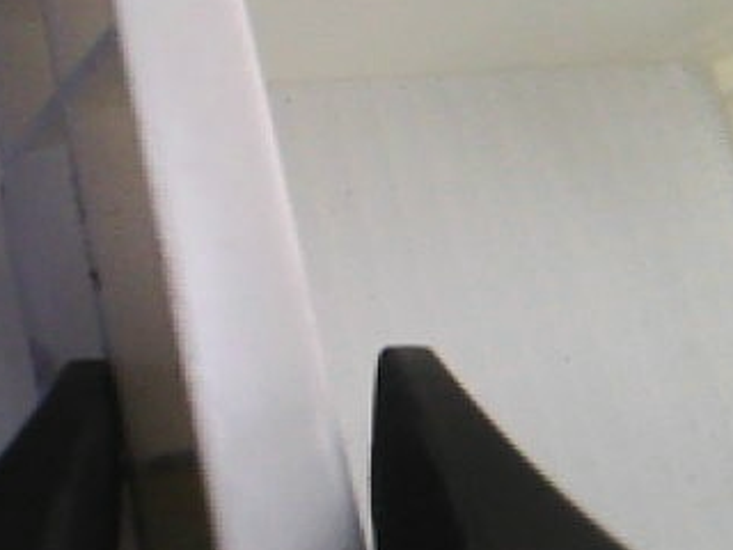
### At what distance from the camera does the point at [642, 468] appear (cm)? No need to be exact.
40

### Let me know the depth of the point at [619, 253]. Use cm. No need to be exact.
42

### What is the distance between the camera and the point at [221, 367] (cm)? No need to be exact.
10

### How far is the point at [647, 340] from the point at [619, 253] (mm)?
32

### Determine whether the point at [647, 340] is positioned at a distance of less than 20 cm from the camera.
No.

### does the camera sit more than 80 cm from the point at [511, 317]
No.

